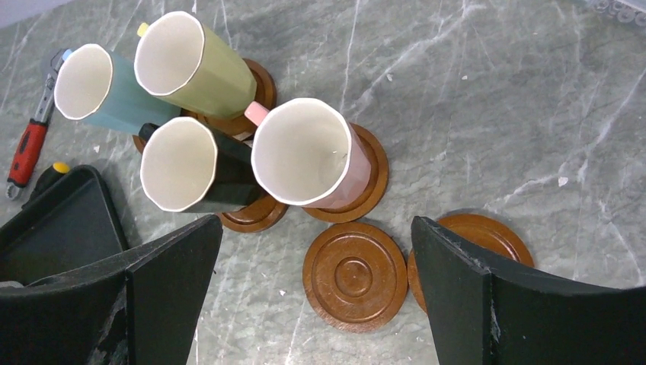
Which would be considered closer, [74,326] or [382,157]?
[74,326]

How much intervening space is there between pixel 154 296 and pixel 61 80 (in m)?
0.374

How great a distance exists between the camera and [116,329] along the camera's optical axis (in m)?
0.078

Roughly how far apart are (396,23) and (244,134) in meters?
0.215

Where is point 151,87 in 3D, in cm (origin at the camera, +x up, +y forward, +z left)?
(8.9, 31.1, 16.8)

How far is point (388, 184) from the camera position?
346 millimetres

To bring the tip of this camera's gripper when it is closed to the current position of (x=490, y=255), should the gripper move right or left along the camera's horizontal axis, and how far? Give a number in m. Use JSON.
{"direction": "right", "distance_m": 0.053}

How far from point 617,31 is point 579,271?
0.220 m

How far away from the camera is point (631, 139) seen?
0.935 feet

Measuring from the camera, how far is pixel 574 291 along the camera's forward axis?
0.059m

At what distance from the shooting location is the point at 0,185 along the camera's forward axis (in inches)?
21.62

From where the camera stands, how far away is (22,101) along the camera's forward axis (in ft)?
1.840

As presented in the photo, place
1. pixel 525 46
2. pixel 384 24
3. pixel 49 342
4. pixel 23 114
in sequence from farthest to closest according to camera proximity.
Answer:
pixel 23 114, pixel 384 24, pixel 525 46, pixel 49 342

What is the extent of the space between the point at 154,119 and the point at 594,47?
46.0 cm

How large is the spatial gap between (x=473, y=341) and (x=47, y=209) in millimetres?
619

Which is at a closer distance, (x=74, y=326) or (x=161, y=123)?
(x=74, y=326)

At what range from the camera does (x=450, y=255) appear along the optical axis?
102 millimetres

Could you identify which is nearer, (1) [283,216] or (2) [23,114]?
(1) [283,216]

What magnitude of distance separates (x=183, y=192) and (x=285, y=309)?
16.7 centimetres

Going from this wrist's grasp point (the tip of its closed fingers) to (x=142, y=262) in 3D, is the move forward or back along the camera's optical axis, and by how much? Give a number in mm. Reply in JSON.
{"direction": "back", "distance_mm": 59}

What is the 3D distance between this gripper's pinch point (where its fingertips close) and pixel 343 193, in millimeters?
121

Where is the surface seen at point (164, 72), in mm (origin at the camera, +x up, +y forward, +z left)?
(108, 327, 163)

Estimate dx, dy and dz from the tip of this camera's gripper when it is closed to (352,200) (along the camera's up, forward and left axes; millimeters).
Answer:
(0, 175, -29)

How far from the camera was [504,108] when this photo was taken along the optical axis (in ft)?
1.051

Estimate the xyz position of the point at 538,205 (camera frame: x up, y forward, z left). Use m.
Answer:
(-0.023, 0.300, -0.192)

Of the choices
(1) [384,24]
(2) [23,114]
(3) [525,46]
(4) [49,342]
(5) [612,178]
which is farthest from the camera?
(2) [23,114]

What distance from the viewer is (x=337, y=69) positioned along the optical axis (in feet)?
1.255
